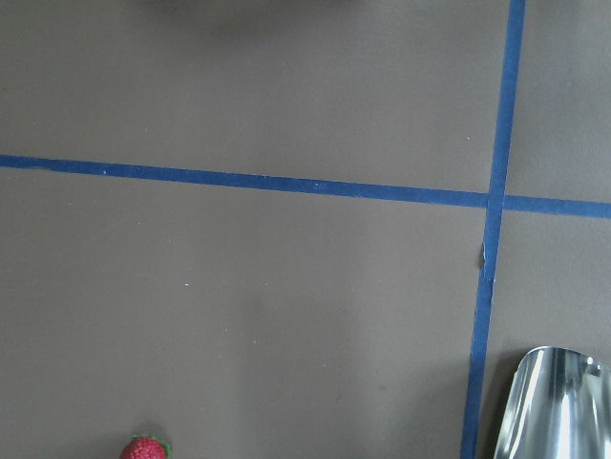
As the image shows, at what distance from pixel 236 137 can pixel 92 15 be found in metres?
0.15

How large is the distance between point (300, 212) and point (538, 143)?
169mm

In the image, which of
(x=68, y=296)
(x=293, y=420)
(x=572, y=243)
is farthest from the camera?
(x=68, y=296)

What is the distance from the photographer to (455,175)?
0.30 m

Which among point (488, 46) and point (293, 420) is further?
point (293, 420)

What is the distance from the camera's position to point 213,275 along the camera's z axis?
0.33 metres

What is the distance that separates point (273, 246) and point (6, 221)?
219mm

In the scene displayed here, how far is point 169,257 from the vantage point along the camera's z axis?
335mm

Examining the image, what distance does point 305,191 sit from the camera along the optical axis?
0.32m

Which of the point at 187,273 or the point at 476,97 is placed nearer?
the point at 476,97

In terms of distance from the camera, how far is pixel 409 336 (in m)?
0.31

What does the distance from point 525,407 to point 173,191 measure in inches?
11.39

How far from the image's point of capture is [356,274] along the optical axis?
316 mm

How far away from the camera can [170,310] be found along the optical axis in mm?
336

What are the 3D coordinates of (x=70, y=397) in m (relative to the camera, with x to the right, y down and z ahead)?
(-0.188, 0.134, 0.350)

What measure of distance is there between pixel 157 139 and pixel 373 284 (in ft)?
0.64

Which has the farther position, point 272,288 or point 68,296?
point 68,296

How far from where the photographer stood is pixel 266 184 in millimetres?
323

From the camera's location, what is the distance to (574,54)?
292 millimetres

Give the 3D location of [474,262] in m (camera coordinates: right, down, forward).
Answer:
(0.115, 0.024, 0.305)

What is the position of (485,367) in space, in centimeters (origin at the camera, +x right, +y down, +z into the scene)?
(12.4, 9.7, 30.6)

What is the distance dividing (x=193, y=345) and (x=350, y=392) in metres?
0.12

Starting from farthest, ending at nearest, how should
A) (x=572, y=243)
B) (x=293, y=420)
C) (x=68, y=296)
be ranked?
1. (x=68, y=296)
2. (x=293, y=420)
3. (x=572, y=243)
